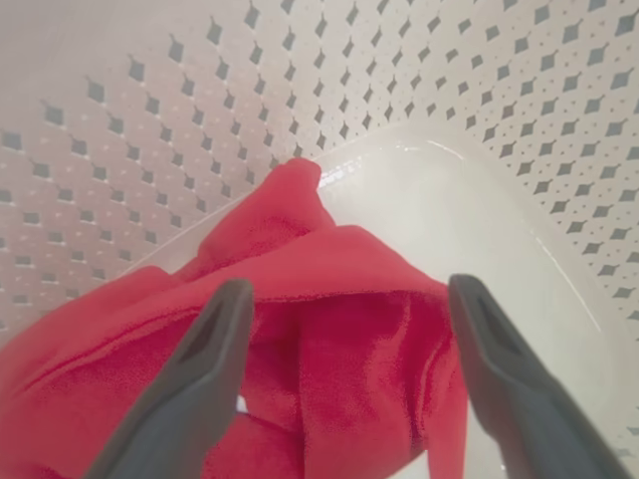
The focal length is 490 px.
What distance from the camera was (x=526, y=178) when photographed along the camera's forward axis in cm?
20.9

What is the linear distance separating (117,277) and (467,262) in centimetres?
16.5

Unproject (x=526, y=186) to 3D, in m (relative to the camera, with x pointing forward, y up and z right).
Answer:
(0.211, 0.024, 0.093)

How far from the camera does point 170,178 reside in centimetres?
20.7

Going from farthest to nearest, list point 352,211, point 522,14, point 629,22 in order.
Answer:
1. point 352,211
2. point 522,14
3. point 629,22

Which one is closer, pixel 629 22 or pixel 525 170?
pixel 629 22

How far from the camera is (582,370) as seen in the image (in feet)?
0.675

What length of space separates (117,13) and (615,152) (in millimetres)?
169

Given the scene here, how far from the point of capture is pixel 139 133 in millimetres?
181

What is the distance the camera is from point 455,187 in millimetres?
240

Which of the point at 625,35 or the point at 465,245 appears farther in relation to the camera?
the point at 465,245

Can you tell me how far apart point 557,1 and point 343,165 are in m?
0.125

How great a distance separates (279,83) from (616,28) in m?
0.123

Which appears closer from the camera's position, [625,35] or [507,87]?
[625,35]

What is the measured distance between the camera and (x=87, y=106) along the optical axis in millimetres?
160

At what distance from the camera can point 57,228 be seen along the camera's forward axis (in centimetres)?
18.8

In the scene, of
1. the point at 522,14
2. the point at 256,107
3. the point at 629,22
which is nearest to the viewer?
the point at 629,22

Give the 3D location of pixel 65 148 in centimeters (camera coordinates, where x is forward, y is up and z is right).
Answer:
(16.6, 3.0, -8.2)

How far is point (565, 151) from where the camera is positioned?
186mm

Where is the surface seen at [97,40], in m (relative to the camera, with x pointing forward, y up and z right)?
(0.145, 0.057, -0.063)

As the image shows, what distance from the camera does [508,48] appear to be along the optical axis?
0.180 m

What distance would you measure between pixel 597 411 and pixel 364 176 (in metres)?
0.154

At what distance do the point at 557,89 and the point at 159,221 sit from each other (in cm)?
17.2
